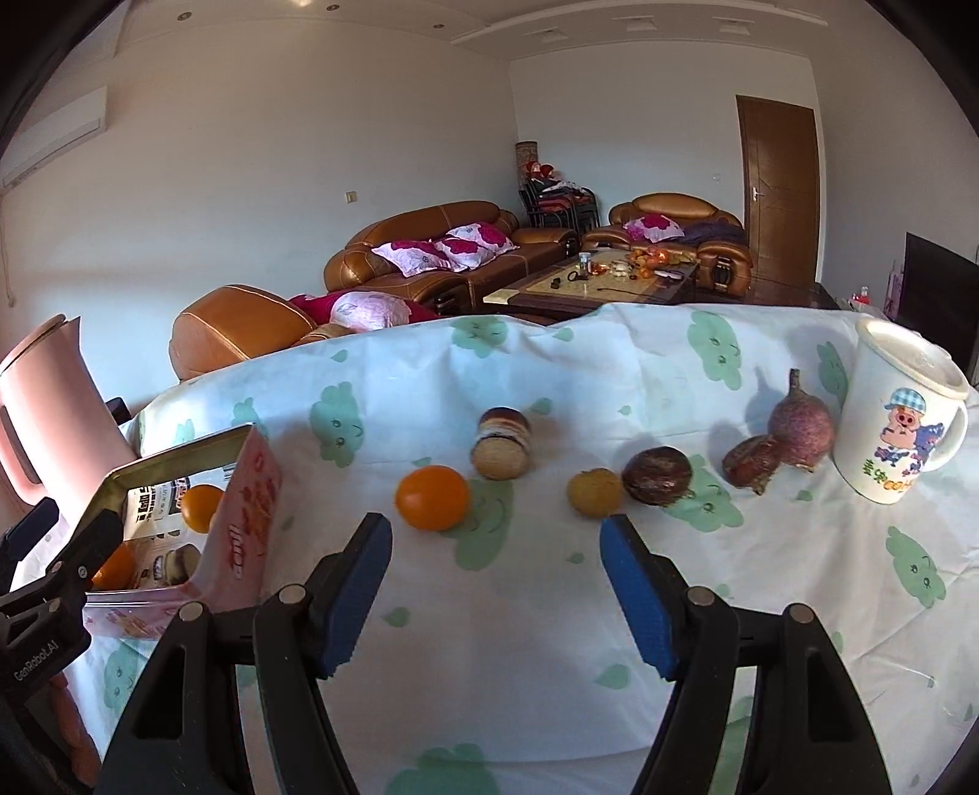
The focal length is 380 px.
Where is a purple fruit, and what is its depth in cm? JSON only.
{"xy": [800, 425], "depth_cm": 16.9}
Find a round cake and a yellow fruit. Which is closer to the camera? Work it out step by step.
Round cake: at (502, 451), depth ≈ 21.3 cm
Yellow fruit: at (594, 493), depth ≈ 18.3 cm
Comparison: 18.3 < 21.3
Answer: yellow fruit
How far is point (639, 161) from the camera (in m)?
3.071
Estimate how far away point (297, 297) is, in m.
1.752
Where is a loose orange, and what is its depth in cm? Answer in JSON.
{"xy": [433, 497], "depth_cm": 18.6}
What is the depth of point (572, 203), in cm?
329.2
